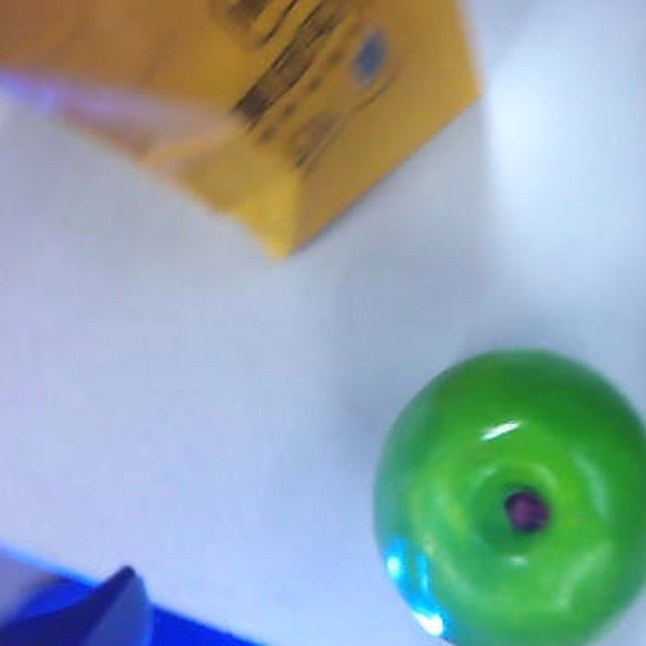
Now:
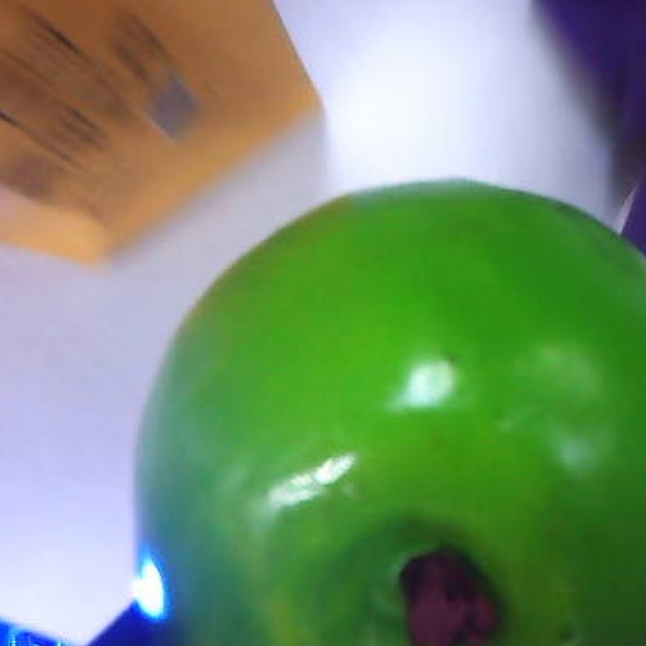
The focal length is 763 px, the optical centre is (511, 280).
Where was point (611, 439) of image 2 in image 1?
moved
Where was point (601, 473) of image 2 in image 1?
moved
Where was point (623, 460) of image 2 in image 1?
moved
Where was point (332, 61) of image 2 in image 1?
[487, 53]
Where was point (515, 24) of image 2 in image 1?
out of view
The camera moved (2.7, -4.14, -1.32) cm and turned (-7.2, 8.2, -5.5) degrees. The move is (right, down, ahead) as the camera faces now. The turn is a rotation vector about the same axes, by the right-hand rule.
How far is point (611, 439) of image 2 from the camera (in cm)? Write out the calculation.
Same point in image 1: it moved, so can't triangulate
Depth by eye ≈ 7.8 cm
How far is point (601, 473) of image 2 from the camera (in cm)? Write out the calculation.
Same point in image 1: it moved, so can't triangulate
Depth by eye ≈ 7.7 cm
